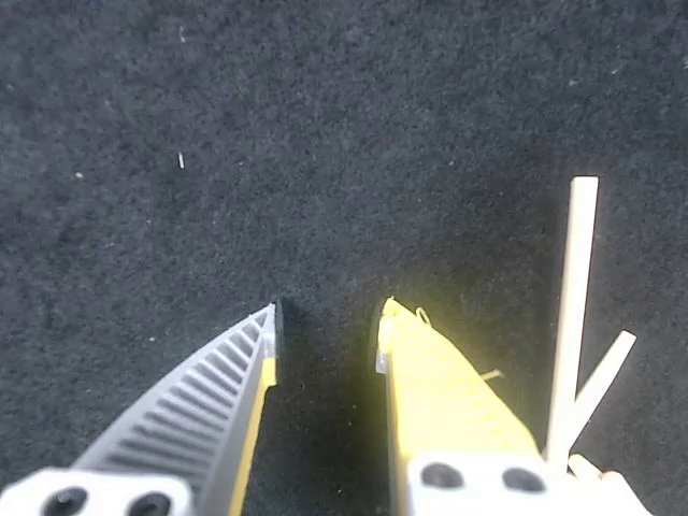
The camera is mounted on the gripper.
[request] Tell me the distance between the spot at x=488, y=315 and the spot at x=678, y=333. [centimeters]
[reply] about 6.2cm
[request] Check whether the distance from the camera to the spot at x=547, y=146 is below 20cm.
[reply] yes
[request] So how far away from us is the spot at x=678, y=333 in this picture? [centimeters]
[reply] about 15.1cm
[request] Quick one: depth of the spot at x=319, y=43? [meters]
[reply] about 0.130m
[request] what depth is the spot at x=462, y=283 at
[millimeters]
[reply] about 141mm
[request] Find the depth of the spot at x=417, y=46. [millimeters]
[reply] about 132mm
